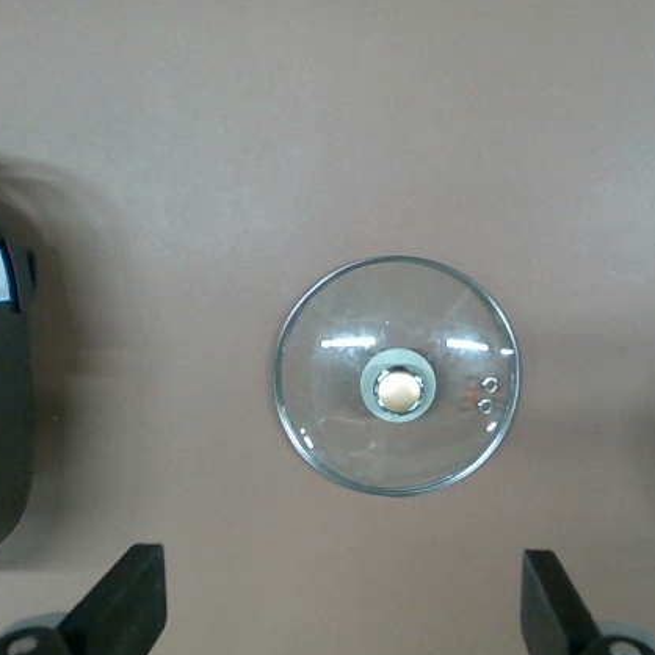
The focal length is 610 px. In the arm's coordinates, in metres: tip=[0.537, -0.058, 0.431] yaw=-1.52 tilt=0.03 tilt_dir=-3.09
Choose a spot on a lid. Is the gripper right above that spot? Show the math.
Lid: at (397, 372)
Spot straight below the gripper: (371, 370)
Offset right in the image ≈ 0.023 m
Offset up in the image ≈ -0.001 m
Image right, in the arm's axes = (cos(yaw), sin(yaw)) = (cos(-1.52), sin(-1.52)) = (0.051, -0.999)
Image up, in the arm's axes = (-sin(yaw), cos(yaw)) = (0.999, 0.051)
Move = offset right × image right + offset up × image up = 0.023 × (0.051, -0.999) + (-0.001) × (0.999, 0.051) = (0.000, -0.023) m
New position = tip + move = (0.537, -0.058) + (0.000, -0.023) = (0.537, -0.081) m
Distance to move = √(0.000² + (-0.023)²) = 0.023 m
Lined up (within 0.02 m)? 0.023 ≥ 0.02, so no
